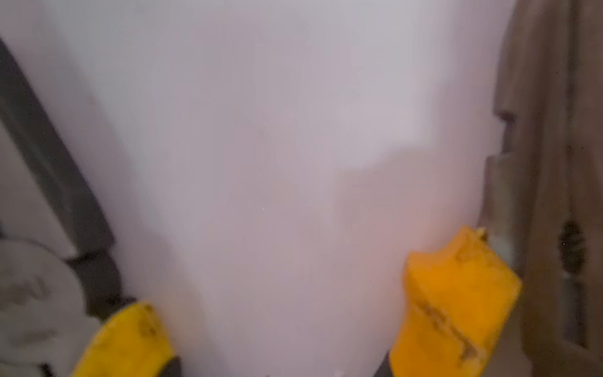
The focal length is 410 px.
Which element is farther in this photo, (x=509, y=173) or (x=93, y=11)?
(x=93, y=11)

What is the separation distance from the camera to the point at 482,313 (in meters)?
0.06

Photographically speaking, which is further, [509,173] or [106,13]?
[106,13]

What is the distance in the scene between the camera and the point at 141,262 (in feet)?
0.30

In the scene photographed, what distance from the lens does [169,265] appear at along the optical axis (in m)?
0.09

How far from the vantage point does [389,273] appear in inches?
3.22

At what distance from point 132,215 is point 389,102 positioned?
0.178ft

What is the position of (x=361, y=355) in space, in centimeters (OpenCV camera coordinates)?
(1.3, 3.4, 8.4)

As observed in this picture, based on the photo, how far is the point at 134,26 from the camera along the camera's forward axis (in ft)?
0.28

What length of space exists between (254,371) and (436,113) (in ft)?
0.20

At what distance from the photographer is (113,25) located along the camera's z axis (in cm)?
8.7

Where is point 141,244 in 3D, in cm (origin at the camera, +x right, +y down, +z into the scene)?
(-3.0, 1.1, 9.1)

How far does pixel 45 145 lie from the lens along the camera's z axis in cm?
8.6

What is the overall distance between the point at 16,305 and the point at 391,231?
2.65 inches

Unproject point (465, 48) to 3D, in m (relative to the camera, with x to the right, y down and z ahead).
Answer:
(0.030, -0.024, 0.075)

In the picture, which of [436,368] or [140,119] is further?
[140,119]

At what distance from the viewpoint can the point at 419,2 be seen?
0.08 metres

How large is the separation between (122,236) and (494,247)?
0.07m

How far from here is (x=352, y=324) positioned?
8.4 cm

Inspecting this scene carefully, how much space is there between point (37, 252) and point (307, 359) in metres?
0.05
